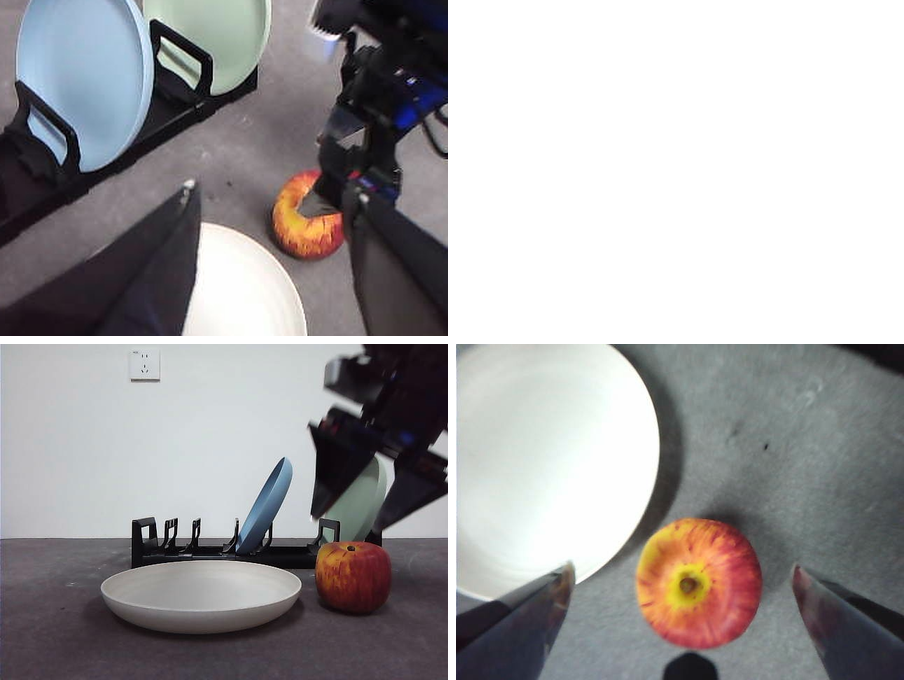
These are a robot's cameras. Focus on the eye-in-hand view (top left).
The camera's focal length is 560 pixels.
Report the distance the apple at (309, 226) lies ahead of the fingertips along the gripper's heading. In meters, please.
0.292 m
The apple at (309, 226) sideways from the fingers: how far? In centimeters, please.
Right by 3.1 cm
